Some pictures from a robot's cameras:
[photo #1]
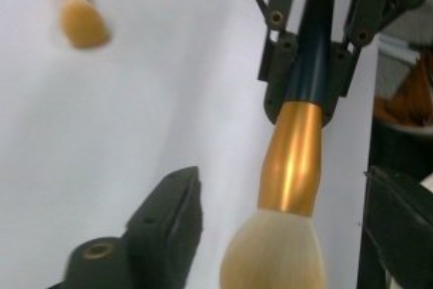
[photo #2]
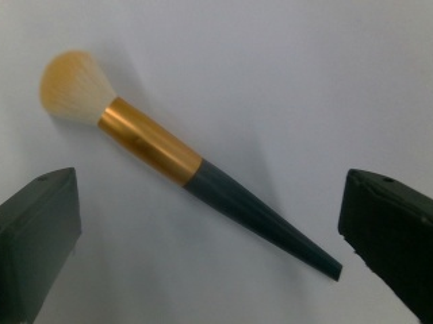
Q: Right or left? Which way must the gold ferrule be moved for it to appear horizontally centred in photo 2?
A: Right.
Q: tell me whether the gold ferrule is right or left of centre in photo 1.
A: Right.
